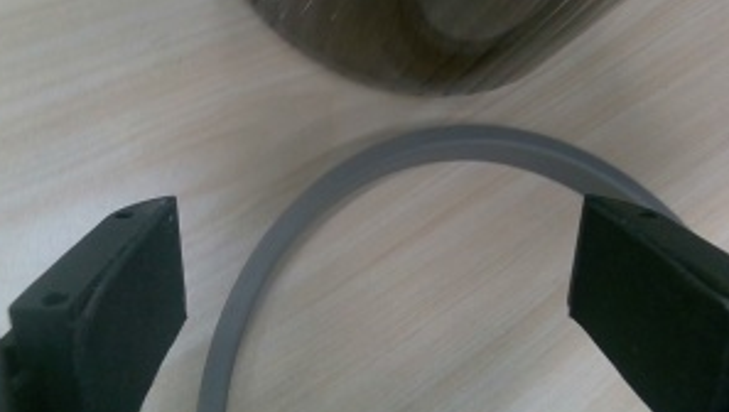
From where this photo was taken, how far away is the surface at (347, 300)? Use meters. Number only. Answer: 0.183
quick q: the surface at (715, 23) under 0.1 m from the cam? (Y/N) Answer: N.
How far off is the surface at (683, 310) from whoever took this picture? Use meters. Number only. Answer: 0.076
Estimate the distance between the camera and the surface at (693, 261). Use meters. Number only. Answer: 0.077
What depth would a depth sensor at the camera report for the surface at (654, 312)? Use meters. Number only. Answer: 0.082
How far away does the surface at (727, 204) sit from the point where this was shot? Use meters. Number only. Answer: 0.250
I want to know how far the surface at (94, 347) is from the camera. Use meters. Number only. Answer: 0.065
